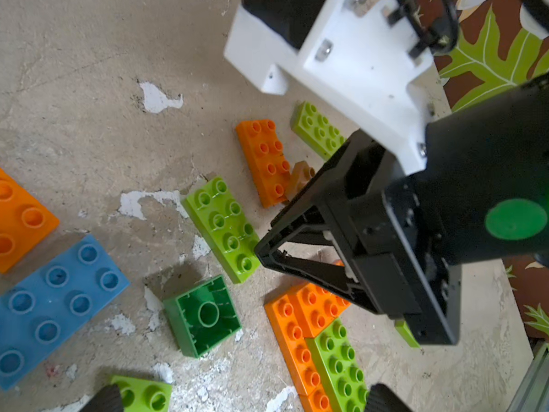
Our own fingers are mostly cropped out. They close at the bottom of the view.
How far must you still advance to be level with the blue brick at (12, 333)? 0.035 m
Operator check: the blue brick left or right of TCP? Left
